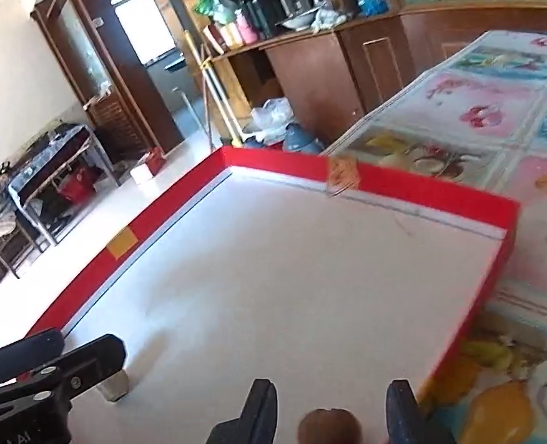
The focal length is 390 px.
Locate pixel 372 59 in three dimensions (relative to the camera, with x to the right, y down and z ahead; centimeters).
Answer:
(35.3, -63.9, 136.1)

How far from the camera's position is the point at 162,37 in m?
4.63

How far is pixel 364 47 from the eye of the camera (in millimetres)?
1339

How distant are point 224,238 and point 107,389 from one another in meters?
0.14

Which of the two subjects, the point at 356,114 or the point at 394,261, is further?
the point at 356,114

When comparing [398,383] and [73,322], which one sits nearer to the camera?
[398,383]

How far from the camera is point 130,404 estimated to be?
19.3 centimetres

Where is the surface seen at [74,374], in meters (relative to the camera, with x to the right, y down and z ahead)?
(-0.086, 0.059, 0.137)

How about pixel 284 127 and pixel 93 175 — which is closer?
pixel 284 127

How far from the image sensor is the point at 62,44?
385.9 centimetres

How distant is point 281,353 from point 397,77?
4.731 feet

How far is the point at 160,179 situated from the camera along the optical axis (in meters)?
3.07

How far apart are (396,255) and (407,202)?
0.04 metres

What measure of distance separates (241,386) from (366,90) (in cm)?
144.8

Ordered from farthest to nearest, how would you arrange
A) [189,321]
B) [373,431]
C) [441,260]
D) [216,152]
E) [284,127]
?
1. [284,127]
2. [216,152]
3. [189,321]
4. [441,260]
5. [373,431]

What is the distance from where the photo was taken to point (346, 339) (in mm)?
177

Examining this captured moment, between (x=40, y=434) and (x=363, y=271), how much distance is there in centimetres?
17.6

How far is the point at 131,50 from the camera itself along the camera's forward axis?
3213mm

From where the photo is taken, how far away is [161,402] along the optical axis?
187 mm

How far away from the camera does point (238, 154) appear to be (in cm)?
34.2

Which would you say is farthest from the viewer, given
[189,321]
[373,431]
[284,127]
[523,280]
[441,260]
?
[284,127]

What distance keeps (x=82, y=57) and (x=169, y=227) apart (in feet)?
15.38

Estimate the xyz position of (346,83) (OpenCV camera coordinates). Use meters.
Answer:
(0.269, -0.554, 1.435)
